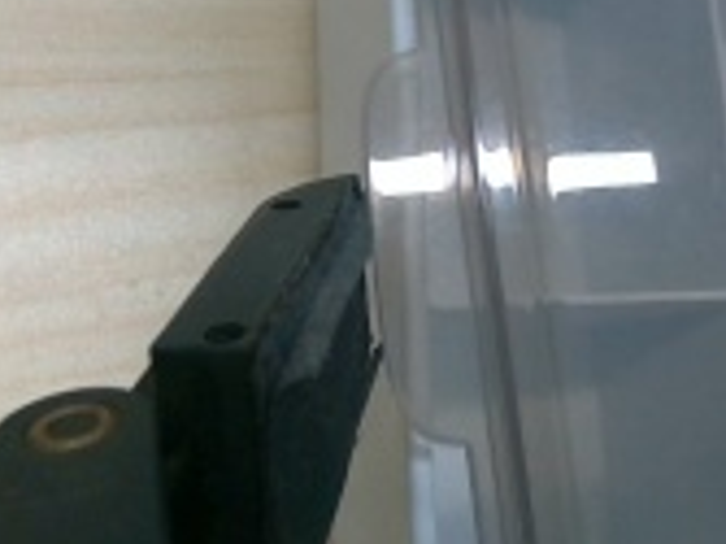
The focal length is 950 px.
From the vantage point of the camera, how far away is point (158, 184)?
0.184m

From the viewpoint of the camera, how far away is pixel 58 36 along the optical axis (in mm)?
184

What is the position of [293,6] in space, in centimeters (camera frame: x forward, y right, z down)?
(19.5, -1.4, -5.5)

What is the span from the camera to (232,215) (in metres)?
0.186

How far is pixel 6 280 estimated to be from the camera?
17.6cm

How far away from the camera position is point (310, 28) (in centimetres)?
19.5

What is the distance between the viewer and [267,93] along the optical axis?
0.191 m

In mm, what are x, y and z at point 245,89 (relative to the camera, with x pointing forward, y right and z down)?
(190, -22, -36)

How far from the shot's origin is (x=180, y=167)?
185 mm

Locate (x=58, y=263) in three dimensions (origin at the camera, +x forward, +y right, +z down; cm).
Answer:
(17.8, -5.2, -0.2)

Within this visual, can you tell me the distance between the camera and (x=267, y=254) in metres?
0.086

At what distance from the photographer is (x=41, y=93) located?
182 mm
